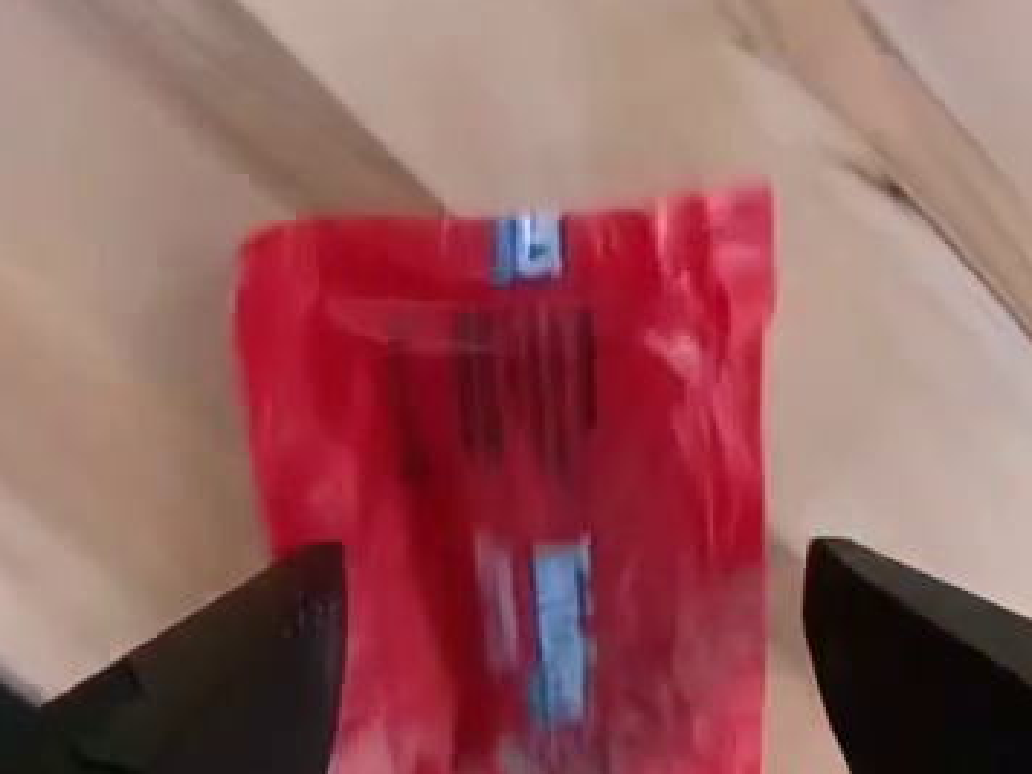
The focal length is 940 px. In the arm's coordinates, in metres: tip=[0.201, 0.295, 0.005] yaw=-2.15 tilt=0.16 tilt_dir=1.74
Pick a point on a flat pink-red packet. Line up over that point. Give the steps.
Flat pink-red packet: at (511, 534)
Going straight down, the gripper lands at: (592, 569)
Offset right in the picture ≈ -0.009 m
Offset up in the picture ≈ 0.005 m
Picture right, in the arm's axes = (cos(yaw), sin(yaw)) = (cos(-2.15), sin(-2.15)) = (-0.547, -0.837)
Picture up, in the arm's axes = (-sin(yaw), cos(yaw)) = (0.837, -0.547)
Move = offset right * picture right + offset up * picture up = -0.009 * (-0.547, -0.837) + 0.005 * (0.837, -0.547) = (0.009, 0.005) m
Target = tip + move = (0.201, 0.295) + (0.009, 0.005) = (0.210, 0.300) m
Length of the move = sqrt(0.009^2 + 0.005^2) = 0.010 m
Lined up before moving (within 0.02 m)? 0.010 < 0.02, so yes
